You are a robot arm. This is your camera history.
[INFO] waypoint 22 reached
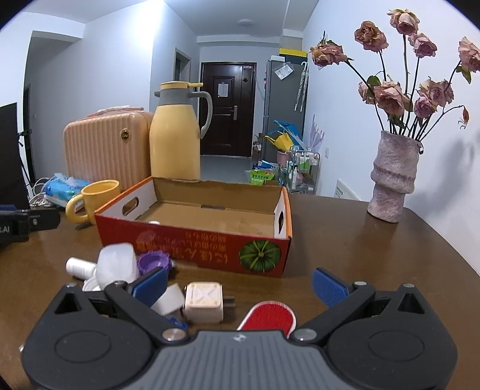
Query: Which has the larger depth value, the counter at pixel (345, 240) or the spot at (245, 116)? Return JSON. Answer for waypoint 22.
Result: {"answer": "spot at (245, 116)"}
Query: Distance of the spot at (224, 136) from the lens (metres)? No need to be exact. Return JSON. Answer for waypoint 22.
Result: {"answer_m": 4.5}
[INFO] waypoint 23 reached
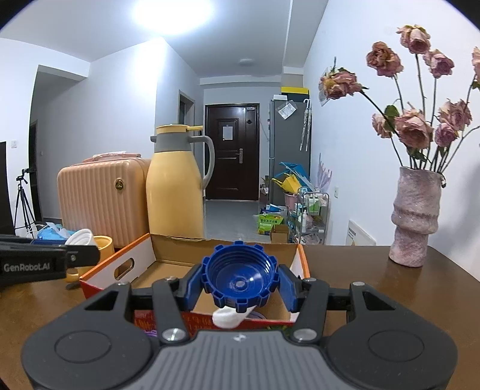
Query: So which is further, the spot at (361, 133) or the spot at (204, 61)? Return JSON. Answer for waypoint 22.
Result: {"answer": "spot at (204, 61)"}
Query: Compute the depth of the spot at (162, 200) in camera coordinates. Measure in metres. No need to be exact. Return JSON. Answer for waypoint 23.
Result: {"answer_m": 0.5}
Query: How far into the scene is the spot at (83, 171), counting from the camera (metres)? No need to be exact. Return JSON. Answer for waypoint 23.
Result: {"answer_m": 0.5}
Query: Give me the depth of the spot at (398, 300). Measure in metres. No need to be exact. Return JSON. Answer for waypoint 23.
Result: {"answer_m": 0.3}
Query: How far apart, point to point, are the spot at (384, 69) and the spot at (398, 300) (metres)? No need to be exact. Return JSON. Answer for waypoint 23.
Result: {"answer_m": 0.4}
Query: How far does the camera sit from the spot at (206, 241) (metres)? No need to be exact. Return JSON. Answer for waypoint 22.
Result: {"answer_m": 0.3}
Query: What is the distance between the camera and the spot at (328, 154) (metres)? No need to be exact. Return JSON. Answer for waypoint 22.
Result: {"answer_m": 1.7}
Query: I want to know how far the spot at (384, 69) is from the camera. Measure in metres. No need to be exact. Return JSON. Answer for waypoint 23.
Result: {"answer_m": 0.3}
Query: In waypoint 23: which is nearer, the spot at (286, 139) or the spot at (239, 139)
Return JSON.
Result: {"answer": "spot at (286, 139)"}
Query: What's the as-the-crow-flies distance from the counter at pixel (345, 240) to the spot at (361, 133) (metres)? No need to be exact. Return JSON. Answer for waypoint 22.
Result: {"answer_m": 1.0}
